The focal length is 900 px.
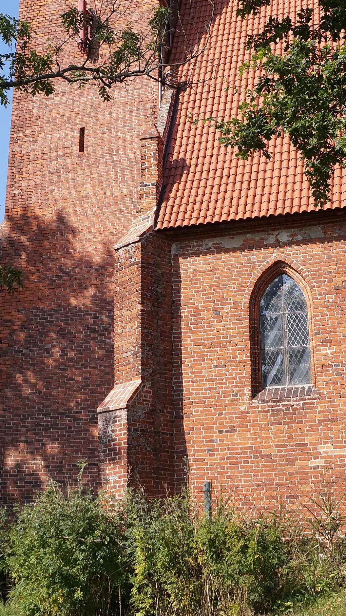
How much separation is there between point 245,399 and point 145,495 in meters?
2.01

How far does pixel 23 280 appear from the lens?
15.7m

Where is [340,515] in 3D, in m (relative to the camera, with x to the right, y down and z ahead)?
(2.26, 2.77, 12.41)

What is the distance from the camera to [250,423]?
13.3 metres

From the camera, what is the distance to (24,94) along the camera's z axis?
16762 millimetres

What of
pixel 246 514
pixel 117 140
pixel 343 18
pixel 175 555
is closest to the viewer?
pixel 343 18

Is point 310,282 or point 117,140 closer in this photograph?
point 310,282

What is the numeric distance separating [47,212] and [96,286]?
6.00 ft

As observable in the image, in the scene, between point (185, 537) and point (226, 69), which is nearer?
point (185, 537)

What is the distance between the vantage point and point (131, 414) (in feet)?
42.3

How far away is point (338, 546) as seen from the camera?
39.4 feet

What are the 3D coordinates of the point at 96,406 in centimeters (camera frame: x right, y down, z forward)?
(-121, 155, 1450)

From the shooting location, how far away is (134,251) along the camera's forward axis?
14.0 metres

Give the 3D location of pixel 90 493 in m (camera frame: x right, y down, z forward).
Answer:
(-1.02, 2.27, 11.45)

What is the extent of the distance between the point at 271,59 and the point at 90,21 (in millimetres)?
8656

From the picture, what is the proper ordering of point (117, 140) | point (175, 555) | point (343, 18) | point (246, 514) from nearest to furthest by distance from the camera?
point (343, 18), point (175, 555), point (246, 514), point (117, 140)

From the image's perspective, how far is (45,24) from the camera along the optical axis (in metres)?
17.1

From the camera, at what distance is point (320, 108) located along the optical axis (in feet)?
28.2

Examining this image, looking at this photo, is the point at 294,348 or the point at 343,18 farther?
the point at 294,348

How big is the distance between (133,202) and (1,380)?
3727 millimetres

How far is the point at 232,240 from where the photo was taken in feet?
46.1

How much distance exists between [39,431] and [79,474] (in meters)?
3.07

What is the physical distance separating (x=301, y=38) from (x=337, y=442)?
6.16m
